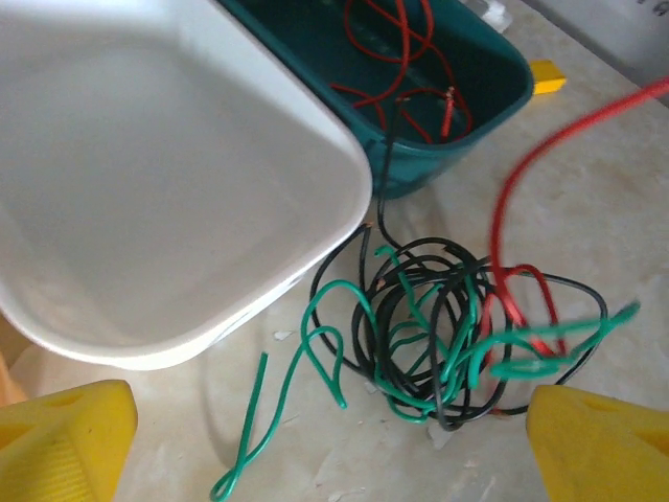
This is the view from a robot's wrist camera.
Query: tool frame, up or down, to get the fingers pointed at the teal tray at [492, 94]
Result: up
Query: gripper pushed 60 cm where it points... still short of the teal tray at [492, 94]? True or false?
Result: false
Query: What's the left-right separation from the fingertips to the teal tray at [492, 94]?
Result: 12 cm to the right
